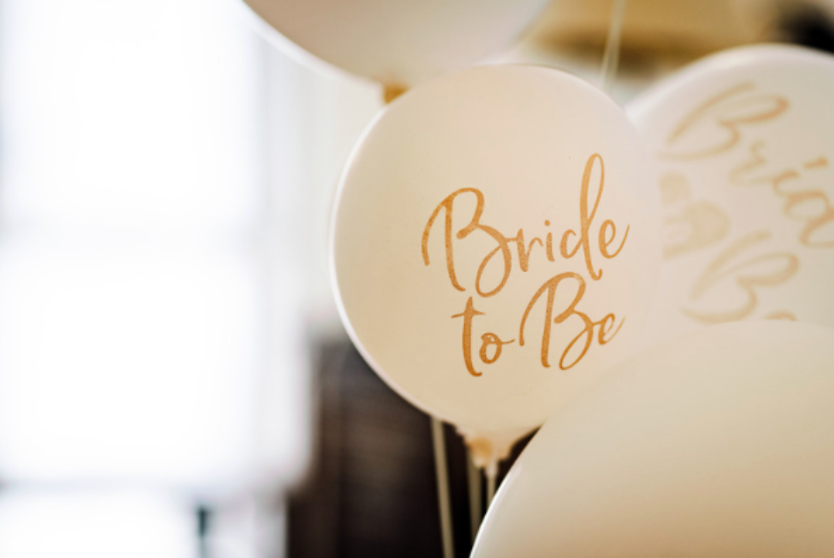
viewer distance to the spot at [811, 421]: 30.4 inches
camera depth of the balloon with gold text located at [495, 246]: 31.6 inches
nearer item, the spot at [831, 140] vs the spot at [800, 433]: the spot at [800, 433]
